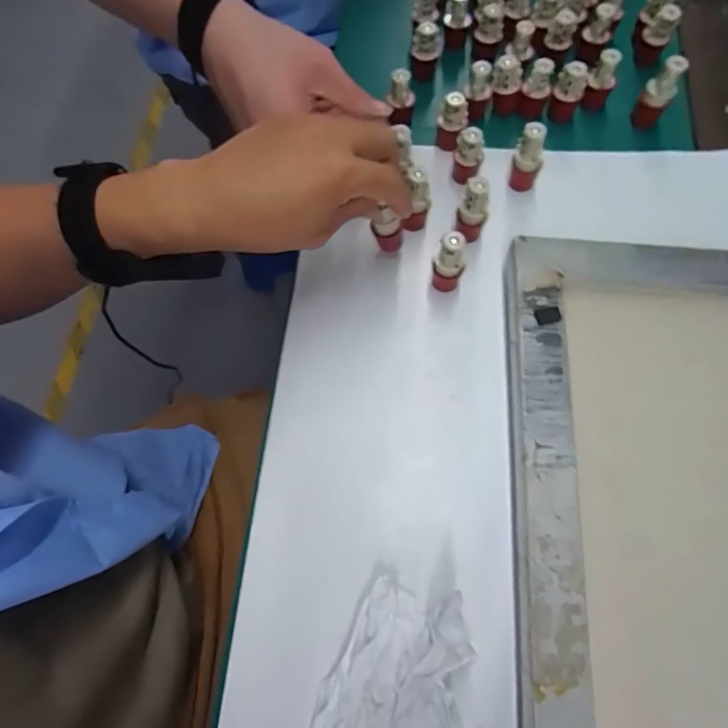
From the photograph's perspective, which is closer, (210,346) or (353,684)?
(353,684)

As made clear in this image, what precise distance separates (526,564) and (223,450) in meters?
0.351

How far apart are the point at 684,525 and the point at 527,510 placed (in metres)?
0.136

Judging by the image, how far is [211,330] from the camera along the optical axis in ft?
3.788

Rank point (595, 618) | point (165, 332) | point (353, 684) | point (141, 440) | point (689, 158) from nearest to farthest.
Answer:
point (353, 684) < point (595, 618) < point (689, 158) < point (141, 440) < point (165, 332)

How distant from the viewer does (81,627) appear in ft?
0.993

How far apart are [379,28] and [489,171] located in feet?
0.966

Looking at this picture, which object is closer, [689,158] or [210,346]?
[689,158]

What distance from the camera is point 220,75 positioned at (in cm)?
35.6

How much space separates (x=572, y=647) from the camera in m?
0.252

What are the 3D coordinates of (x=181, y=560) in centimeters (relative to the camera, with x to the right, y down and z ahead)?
(-16.3, 17.6, 44.0)

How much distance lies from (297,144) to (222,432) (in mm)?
360

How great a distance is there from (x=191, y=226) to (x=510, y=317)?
0.203 metres

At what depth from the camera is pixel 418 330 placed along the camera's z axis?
36.0 centimetres

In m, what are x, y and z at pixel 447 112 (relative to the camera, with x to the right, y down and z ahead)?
(0.065, -0.195, 0.381)

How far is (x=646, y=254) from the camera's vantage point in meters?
0.336

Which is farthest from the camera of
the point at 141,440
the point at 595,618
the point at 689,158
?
the point at 141,440

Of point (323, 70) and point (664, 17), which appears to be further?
point (664, 17)

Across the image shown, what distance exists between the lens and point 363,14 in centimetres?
55.0

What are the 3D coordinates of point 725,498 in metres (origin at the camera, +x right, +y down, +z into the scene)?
(0.237, 0.088, 0.323)

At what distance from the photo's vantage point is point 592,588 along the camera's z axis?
1.118ft

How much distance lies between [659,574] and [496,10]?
0.444m

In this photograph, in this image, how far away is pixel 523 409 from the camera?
29.7 cm
